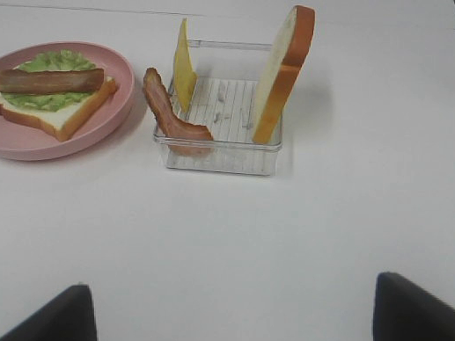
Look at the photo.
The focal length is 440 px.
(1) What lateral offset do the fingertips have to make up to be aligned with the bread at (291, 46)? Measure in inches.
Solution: 2.7 to the right
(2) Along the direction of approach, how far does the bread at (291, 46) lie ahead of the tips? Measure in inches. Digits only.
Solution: 13.3
